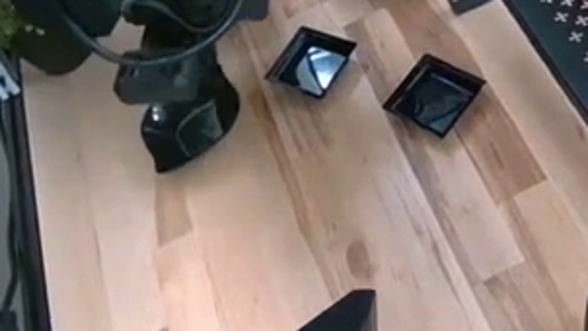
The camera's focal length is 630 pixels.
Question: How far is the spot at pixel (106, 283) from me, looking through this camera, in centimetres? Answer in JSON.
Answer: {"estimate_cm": 54.8}

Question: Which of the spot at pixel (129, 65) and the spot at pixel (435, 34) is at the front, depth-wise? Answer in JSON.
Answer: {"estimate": "spot at pixel (129, 65)"}

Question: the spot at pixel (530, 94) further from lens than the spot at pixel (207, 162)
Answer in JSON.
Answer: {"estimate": false}

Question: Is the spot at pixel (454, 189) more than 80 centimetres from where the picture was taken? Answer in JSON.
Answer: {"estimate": false}

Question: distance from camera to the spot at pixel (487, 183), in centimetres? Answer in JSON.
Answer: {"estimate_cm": 46.0}

